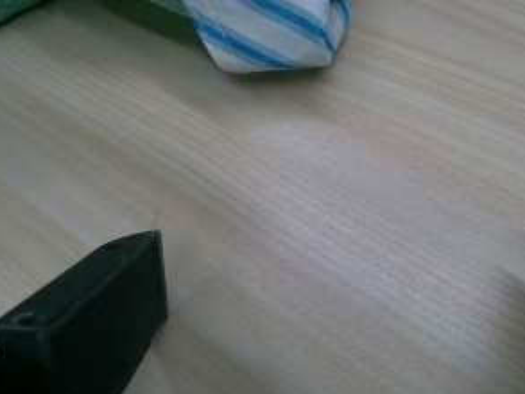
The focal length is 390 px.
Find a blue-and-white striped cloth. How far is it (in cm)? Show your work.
Location: (264, 34)
Edge pixels: (201, 36), (341, 36)
Apparent size = 341 - 201 = 140 px
True size ≈ 4.4 cm
Distance = focal length * true size / apparent size = 390 * 4.4 / 140 = 12.3 cm
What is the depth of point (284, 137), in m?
0.123
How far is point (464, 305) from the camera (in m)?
0.098
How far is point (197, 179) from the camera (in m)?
0.116
